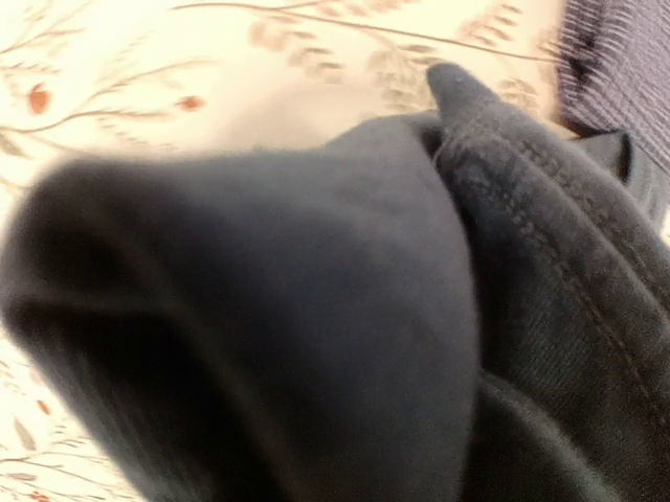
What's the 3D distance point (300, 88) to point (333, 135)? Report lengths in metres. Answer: 0.020 metres.
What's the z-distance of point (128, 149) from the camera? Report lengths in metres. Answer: 0.101 metres.
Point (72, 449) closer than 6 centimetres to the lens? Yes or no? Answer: No.
